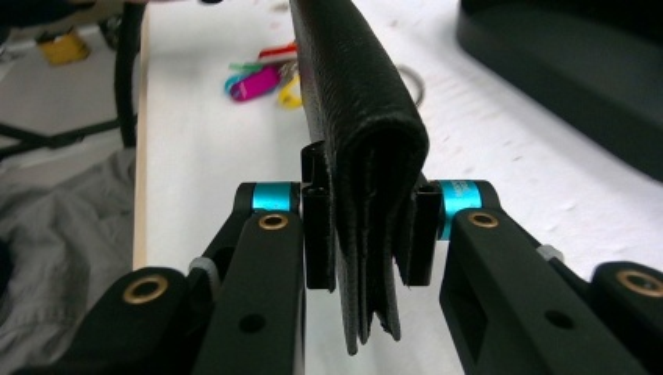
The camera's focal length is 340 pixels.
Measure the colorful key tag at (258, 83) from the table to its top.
The colorful key tag at (258, 83) stands 1.5 cm high.
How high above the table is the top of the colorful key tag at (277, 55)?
Measured up from the table, the highest point of the colorful key tag at (277, 55) is at 2.0 cm.
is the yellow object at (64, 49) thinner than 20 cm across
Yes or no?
yes
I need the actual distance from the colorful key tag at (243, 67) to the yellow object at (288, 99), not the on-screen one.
The distance from the colorful key tag at (243, 67) to the yellow object at (288, 99) is 6.3 cm.
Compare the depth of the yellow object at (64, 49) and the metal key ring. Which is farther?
As for the yellow object at (64, 49) and the metal key ring, the farther away is the yellow object.
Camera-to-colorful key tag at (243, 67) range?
The camera is separated from the colorful key tag at (243, 67) by 30.0 cm.
